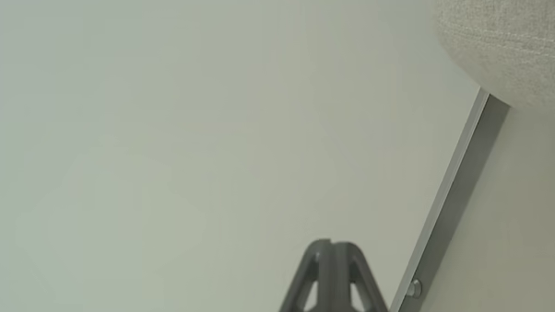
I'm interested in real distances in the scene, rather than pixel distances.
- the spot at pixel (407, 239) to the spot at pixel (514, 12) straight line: 57.8 cm
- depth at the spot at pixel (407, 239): 77.6 cm
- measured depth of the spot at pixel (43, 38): 60.4 cm
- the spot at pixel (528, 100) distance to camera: 29.3 cm
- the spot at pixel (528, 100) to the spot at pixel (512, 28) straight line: 5.7 cm
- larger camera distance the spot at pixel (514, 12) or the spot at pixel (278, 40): the spot at pixel (278, 40)
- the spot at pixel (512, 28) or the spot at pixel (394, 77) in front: the spot at pixel (512, 28)
